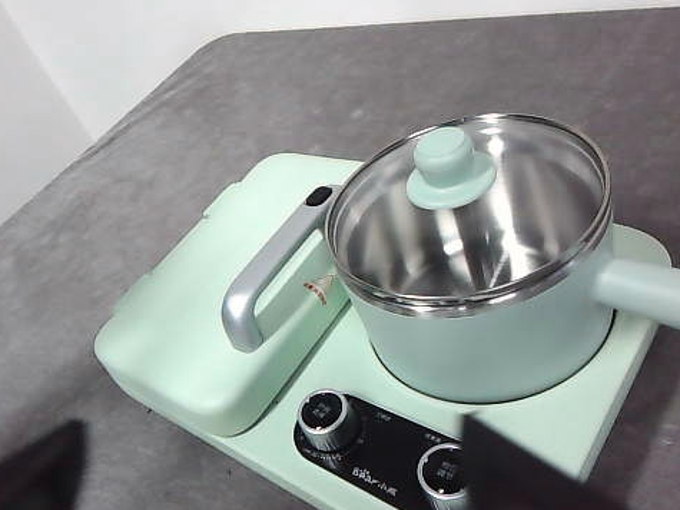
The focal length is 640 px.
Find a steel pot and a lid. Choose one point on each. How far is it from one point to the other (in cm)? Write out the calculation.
Steel pot: at (434, 202), depth: about 36.5 cm
Lid: at (476, 212), depth: about 36.0 cm
Offset in the image plane: about 2.3 cm
Depth offset = 36.5 - 36.0 = 0.5 cm
Distance = sqrt(offset in the image plane^2 + depth offset^2) = sqrt(2.3^2 + 0.5^2) = 2.4 cm
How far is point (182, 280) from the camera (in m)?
0.520
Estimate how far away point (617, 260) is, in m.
0.335
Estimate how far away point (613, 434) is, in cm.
39.3
